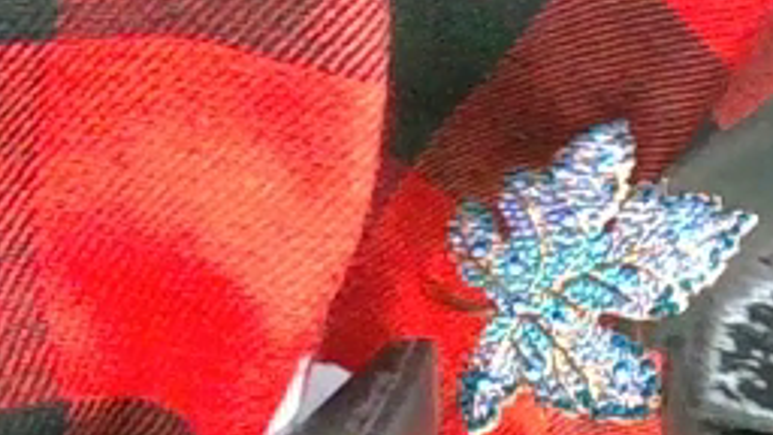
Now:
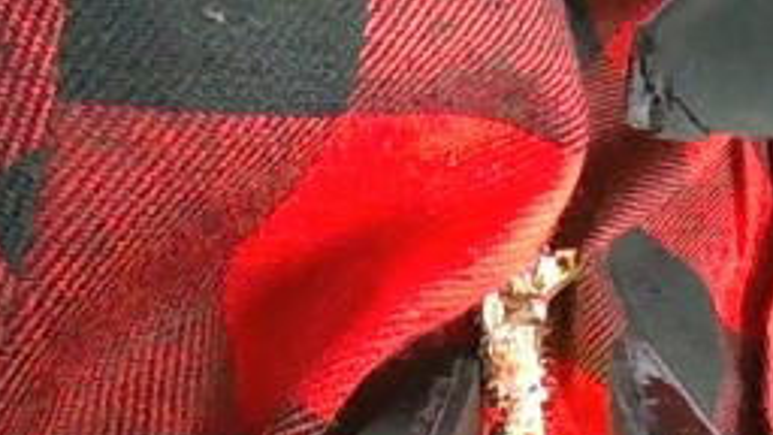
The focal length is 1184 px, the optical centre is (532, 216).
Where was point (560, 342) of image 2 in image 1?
hidden
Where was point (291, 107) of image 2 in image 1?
out of view
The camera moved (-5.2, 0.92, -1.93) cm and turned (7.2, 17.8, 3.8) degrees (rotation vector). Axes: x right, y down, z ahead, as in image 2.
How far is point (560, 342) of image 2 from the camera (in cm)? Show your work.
Same point in image 1: hidden, so can't triangulate
Estimated depth: about 16.7 cm
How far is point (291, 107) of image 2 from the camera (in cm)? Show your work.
Same point in image 1: out of view, so can't triangulate
Estimated depth: about 9.7 cm
